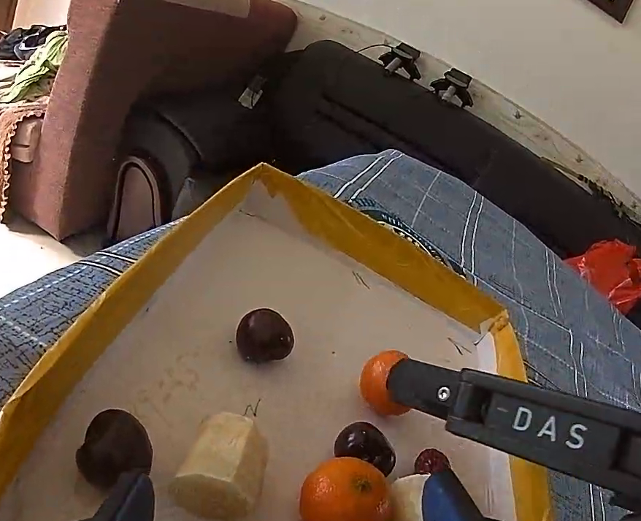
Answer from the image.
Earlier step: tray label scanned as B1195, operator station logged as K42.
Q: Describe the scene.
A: A shallow white tray with yellow taped edges holds small orange and dark round items, along with pale, cut pieces that look like banana. A black gripper arm marked DAS reaches in from the right. Behind the tray are a brown piece of furniture, black bags and a red plastic bag.
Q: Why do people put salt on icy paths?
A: Salt lowers the freezing point of water, which helps the ice melt.
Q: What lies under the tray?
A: Blue patterned fabric with white lines.
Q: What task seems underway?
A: Picking up or sorting fruit-like items.
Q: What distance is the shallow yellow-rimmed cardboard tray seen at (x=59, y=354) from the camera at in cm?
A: 12.8 centimetres
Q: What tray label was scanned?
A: The tray label was scanned as B1195.
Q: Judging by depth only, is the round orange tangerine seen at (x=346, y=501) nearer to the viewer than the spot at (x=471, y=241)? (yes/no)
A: yes
